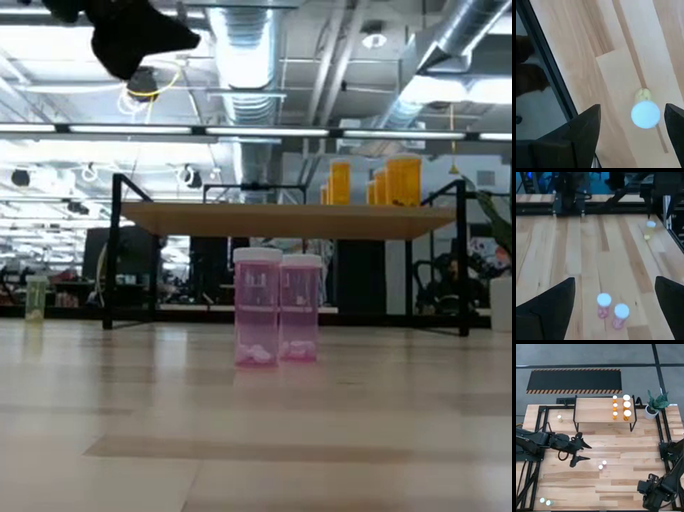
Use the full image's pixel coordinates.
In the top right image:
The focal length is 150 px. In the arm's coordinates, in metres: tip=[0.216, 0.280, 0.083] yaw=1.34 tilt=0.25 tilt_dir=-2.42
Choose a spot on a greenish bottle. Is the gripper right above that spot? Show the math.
Greenish bottle: pixel (645, 113)
Where the gripper would land: (641, 84)
Error right in the picture ≈ 0.009 m
Error up in the picture ≈ -0.012 m
Picture right, in the arm's axes = (cos(yaw), sin(yaw)) = (cos(1.34), sin(1.34)) = (0.229, 0.973)
Picture up, in the arm's axes = (-sin(yaw), cos(yaw)) = (-0.973, 0.229)
Move = error right × picture right + error up × picture up = 0.009 × (0.229, 0.973) + (-0.012) × (-0.973, 0.229) = (0.014, 0.006) m
Target = tip + move = (0.216, 0.280) + (0.014, 0.006) = (0.230, 0.286) m
Distance to move = √(0.014² + 0.006²) = 0.015 m
Lined up (within 0.02 m)? 0.015 < 0.02, so yes
